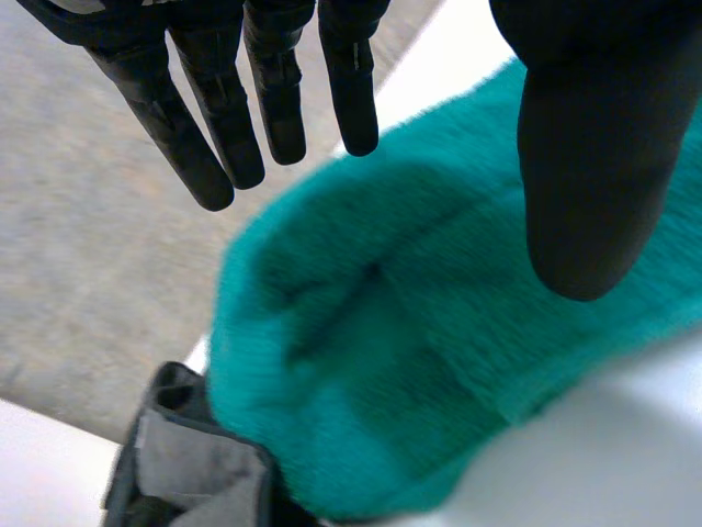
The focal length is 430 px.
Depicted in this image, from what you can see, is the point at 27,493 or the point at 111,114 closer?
the point at 27,493

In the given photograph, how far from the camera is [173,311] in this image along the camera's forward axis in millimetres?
491

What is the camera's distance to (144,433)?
0.233m

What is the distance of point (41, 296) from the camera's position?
16.91 inches

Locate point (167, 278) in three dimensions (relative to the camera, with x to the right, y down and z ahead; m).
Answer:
(-0.207, 0.013, 0.482)

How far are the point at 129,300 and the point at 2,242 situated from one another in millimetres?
125

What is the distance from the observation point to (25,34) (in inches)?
15.24

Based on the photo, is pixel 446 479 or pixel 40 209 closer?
pixel 446 479

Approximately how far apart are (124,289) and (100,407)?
136mm

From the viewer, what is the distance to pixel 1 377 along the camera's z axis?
16.78 inches

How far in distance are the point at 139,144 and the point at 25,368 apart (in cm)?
25.7

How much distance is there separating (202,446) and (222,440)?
1.2 cm

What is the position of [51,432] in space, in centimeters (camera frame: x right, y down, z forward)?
(-30.0, 16.4, 42.4)

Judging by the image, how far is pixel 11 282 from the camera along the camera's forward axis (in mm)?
416

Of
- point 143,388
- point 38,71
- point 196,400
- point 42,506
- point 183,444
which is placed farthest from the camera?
point 143,388

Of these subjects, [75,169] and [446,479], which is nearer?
[446,479]

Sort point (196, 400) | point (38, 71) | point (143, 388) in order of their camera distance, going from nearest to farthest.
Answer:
1. point (196, 400)
2. point (38, 71)
3. point (143, 388)

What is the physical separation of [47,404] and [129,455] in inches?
11.25

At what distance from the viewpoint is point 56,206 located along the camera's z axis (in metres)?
0.422

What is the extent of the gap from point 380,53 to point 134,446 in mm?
512

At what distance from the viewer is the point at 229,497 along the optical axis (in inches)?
6.44

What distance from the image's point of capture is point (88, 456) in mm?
426

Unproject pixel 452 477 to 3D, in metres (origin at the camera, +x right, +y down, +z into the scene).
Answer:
(0.037, 0.078, 0.158)
